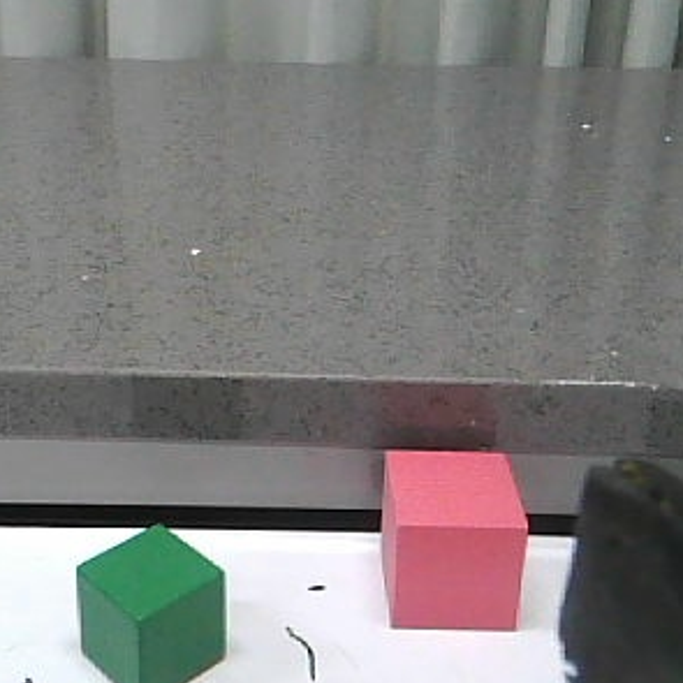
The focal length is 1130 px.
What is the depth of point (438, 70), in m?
1.13
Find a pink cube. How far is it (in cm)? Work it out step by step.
Pixel: (454, 526)
Edges: (454, 452), (454, 628)
Apparent size = 628 − 452 = 176 px
Physical size ≈ 8.2 cm
Depth = focal length × physical size / apparent size = 1130 × 8.2 / 176 = 52.6 cm
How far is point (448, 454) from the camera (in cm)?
56.6
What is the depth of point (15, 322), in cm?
61.8
